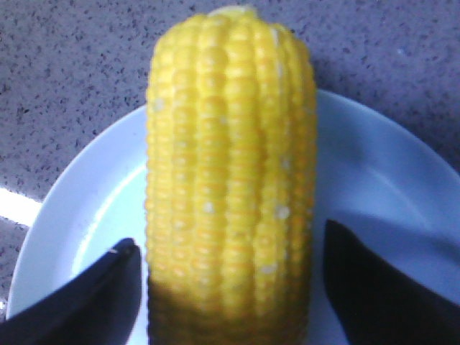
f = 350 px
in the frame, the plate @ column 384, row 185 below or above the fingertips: above
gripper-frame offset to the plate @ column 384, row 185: 5.3 centimetres to the right, 1.8 centimetres up and 2.1 centimetres forward
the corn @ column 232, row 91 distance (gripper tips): 5.8 centimetres
